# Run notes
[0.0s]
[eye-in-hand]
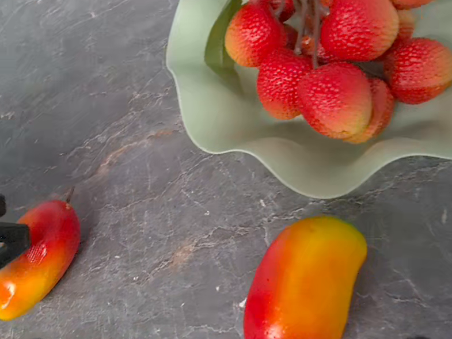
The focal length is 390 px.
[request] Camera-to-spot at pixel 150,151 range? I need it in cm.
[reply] It's 31.8 cm away.
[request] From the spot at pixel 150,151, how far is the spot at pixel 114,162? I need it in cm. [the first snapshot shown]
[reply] ~3.6 cm
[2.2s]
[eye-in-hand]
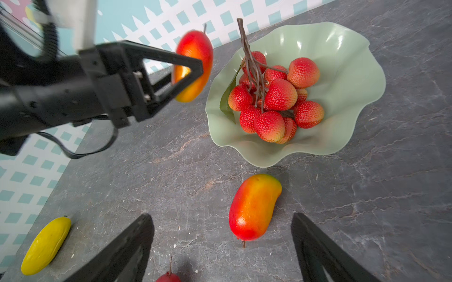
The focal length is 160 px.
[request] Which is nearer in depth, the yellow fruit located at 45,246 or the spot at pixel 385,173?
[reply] That would be the spot at pixel 385,173.
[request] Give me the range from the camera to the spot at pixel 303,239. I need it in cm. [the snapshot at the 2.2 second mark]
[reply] Approximately 8.5 cm.
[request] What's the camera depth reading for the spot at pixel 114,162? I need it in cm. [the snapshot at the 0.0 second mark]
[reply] 33.1 cm from the camera.
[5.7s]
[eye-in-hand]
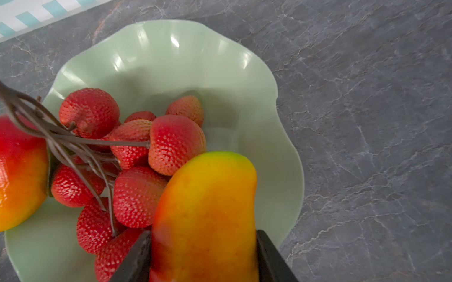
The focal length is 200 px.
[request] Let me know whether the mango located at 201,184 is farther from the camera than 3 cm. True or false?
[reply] true
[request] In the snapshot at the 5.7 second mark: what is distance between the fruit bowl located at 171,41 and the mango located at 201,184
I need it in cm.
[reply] 13.1 cm
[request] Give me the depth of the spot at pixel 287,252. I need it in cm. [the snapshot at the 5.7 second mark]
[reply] Looks like 16.8 cm.
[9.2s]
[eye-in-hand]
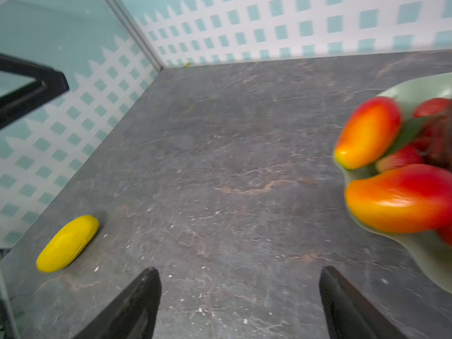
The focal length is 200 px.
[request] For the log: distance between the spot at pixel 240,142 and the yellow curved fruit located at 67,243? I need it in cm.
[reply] About 37.7 cm apart.
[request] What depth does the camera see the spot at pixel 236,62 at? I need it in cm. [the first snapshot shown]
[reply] Roughly 24.7 cm from the viewpoint.
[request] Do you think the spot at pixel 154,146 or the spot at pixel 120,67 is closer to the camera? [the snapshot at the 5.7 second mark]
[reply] The spot at pixel 154,146 is closer to the camera.
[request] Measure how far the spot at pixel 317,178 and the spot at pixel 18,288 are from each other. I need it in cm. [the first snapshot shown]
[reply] About 22.0 cm, straight-line.
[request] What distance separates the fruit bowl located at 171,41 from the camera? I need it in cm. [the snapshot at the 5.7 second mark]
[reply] 16.4 cm from the camera.
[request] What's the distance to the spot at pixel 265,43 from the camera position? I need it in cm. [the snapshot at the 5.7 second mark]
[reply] About 21.0 cm.
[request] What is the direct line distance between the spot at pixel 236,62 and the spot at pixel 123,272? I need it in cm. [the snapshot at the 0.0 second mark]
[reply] They're about 16.2 cm apart.
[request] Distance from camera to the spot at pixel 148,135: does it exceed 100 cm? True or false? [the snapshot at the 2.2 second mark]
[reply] false
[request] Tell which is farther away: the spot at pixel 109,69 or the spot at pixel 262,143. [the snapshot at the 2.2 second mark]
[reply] The spot at pixel 262,143 sits farther back.
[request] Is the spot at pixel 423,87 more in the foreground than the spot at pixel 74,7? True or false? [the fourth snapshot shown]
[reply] true
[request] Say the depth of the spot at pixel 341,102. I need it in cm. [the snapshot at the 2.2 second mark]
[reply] Roughly 20.2 cm from the viewpoint.
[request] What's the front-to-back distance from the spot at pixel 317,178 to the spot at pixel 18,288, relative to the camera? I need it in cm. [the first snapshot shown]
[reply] Something like 7.8 cm.
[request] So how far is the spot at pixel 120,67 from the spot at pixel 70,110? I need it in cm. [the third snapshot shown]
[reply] Estimated: 6.8 cm.
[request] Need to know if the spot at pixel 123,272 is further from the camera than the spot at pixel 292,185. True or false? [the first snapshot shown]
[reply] true
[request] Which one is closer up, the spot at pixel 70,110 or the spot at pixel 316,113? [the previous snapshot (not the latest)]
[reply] Should be the spot at pixel 70,110.
